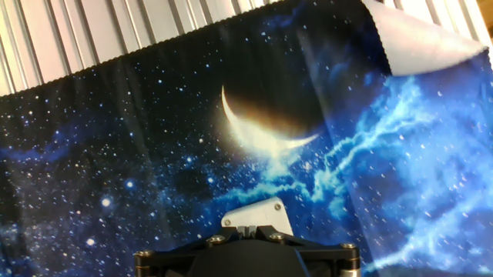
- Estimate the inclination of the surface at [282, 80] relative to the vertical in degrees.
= 90
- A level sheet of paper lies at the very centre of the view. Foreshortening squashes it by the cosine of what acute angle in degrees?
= 4
